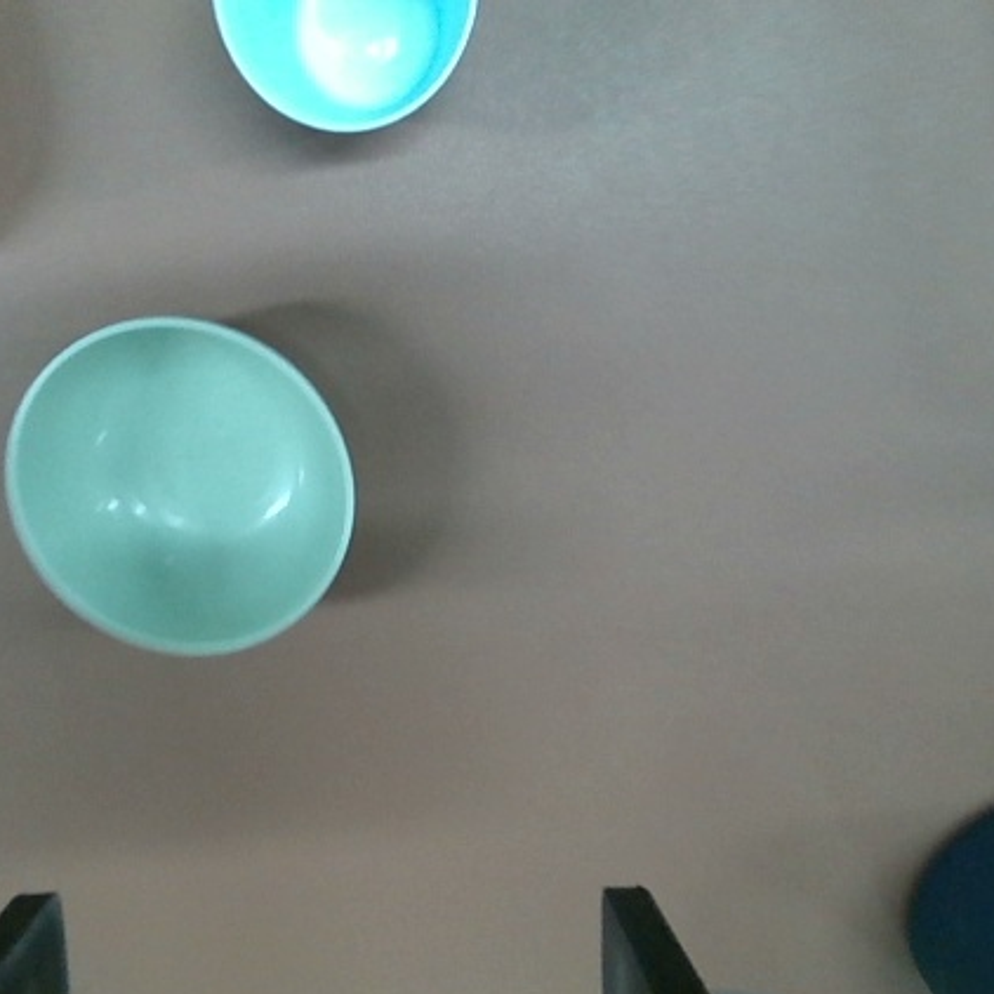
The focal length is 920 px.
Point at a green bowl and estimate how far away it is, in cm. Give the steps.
Position in the image: (180, 481)
Opposite edges: (8, 486), (352, 486)
Size in pixels = 352 - 8 = 344 px
Physical size ≈ 13.7 cm
Depth = focal length · physical size / size in pixels = 920 · 13.7 / 344 = 36.6 cm
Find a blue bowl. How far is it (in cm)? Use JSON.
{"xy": [340, 64], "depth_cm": 34.0}
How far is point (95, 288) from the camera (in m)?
0.380
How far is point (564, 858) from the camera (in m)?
0.474
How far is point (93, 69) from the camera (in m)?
0.348
